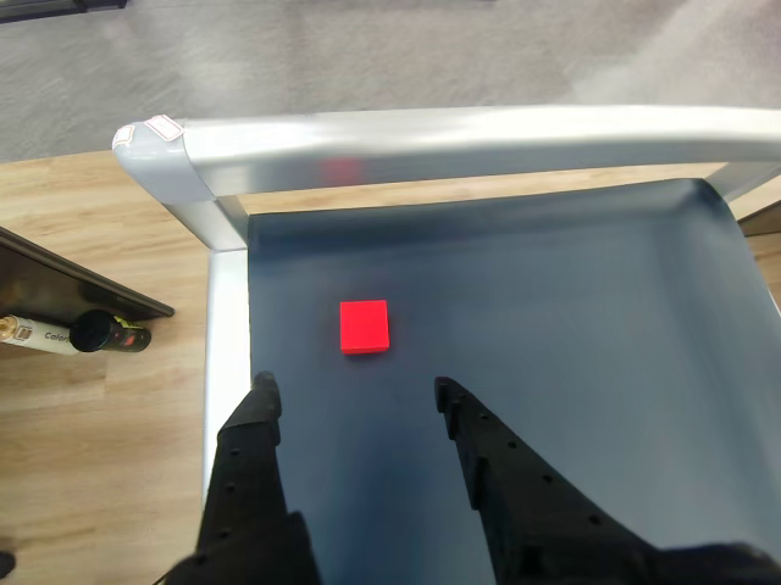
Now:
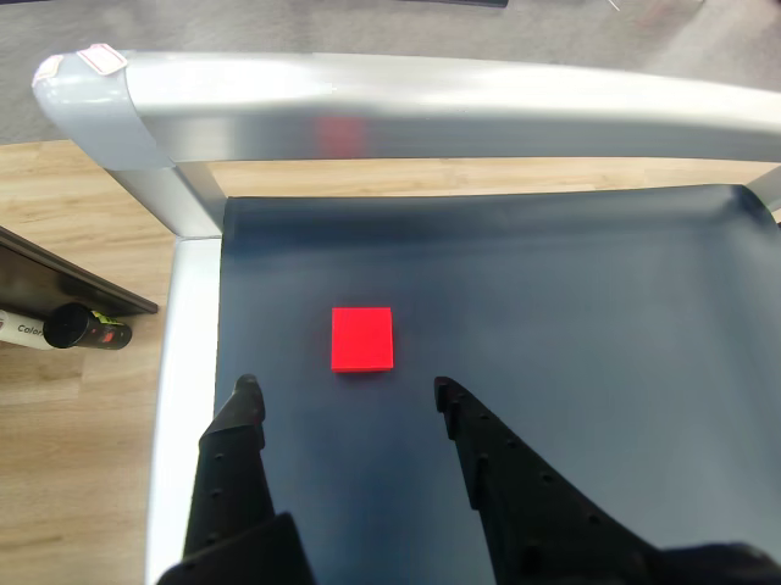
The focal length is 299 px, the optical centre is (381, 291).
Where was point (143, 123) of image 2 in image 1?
[195, 171]
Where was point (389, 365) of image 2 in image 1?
[386, 346]
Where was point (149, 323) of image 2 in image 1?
[166, 326]
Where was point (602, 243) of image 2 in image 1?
[569, 238]
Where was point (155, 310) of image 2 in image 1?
[171, 313]
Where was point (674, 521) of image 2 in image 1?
[630, 469]
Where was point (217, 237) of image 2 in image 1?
[244, 248]
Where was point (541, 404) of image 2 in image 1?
[515, 375]
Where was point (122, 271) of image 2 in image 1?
[138, 277]
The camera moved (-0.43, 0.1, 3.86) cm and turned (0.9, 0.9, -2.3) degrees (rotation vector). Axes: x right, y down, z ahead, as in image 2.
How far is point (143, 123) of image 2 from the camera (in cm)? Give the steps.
Same point in image 1: (195, 171)
Lens distortion: small
Without the rotation = (195, 171) rotated by (-0.9, -0.9, 2.3) degrees = (195, 168)
Parallax in x = 195 - 143 = 52 px
Pixels from centre = 195 - 381 = -186 px
Depth = (focal length * move right - pixels from centre * move ahead) / parallax = (299 * (-0.43) - (-186) * 3.86) / 52 = (-128.57 - (-717.96)) / 52 = 589.39 / 52 = 11.3 cm
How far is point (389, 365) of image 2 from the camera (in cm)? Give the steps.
Same point in image 1: (386, 346)
Lens distortion: small
Without the rotation = (386, 346) rotated by (-0.9, -0.9, 2.3) degrees = (379, 351)
Parallax in y = 351 - 365 = -14 px
Pixels from centre = 351 - 291 = 60 px
Depth = (focal length * move down - pixels from centre * move ahead) / parallax = (299 * 0.1 - 60 * 3.86) / (-14) = (29.9 - 231.6) / (-14) = -201.7 / (-14) = 14.4 cm
